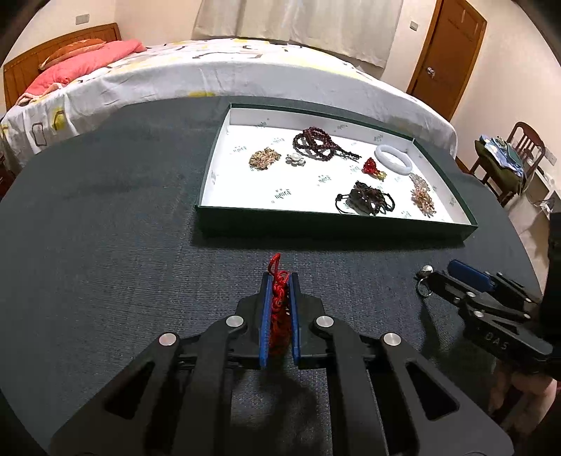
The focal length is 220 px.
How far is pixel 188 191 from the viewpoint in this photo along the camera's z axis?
195mm

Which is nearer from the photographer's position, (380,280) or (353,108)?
(380,280)

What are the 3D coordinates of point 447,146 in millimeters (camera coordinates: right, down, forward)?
(594, -284, 560)

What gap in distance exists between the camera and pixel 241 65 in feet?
1.34

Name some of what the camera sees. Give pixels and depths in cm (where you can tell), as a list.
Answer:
- tray [333,223]: 16.3 cm
- soft red knotted cord charm [279,298]

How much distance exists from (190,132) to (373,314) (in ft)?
1.00

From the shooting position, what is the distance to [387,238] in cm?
19.1

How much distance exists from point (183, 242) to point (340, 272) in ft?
0.42

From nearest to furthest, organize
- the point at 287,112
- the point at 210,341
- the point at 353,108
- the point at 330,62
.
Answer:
the point at 210,341
the point at 287,112
the point at 353,108
the point at 330,62

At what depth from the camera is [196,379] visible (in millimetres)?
44

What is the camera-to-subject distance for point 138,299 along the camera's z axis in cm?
12.4

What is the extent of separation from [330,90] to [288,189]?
0.41 meters

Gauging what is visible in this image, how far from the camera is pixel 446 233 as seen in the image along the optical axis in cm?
19.5

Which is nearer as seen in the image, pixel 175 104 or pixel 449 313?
pixel 449 313

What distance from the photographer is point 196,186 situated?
0.20 m

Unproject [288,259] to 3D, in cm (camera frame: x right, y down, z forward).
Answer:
(0.6, 2.5, 16.8)

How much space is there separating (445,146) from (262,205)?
0.75m

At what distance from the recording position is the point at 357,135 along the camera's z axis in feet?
1.05
